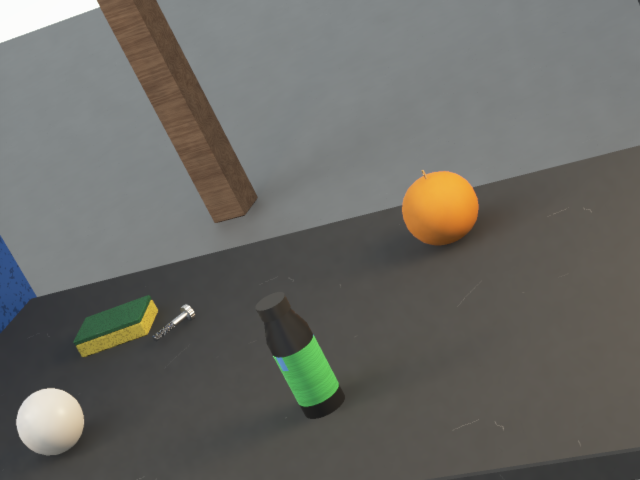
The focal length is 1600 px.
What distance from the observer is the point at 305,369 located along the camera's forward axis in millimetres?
1474

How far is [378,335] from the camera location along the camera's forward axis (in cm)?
159.1

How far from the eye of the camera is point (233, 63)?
523.6cm

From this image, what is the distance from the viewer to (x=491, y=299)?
5.090ft

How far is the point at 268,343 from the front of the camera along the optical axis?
147.6cm

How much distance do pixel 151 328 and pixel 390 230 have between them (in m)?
0.30

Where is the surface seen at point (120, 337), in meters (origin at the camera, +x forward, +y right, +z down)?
(1.857, -0.232, 0.114)

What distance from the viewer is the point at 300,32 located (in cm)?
520.5

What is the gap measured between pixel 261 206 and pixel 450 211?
2.30m

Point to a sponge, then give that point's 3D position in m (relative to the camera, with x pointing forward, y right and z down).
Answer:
(116, 326), at (1.852, -0.236, 0.100)

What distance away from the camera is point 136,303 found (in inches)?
74.28

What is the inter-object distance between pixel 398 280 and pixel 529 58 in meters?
2.44

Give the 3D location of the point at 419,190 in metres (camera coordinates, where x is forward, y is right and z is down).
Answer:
(1.676, 0.105, -0.052)

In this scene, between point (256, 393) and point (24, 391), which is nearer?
point (256, 393)

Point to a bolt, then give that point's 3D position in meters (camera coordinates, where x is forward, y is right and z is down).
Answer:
[184, 315], at (1.826, -0.155, 0.086)

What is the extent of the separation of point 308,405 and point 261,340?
222 millimetres

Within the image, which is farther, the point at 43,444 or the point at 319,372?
the point at 43,444

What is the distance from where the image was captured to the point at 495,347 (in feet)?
4.81
